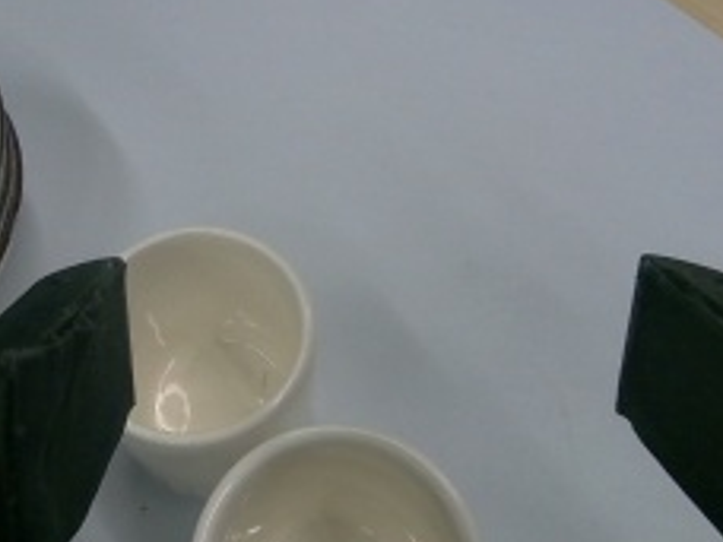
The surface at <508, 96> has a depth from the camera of 31.2 cm.
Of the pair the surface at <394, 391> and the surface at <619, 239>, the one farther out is the surface at <619, 239>.
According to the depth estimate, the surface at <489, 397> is 24.3 cm from the camera.
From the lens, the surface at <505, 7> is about 34.1 cm away.
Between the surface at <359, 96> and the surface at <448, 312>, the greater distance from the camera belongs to the surface at <359, 96>.
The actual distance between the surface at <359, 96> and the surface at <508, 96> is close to 6.7 cm.
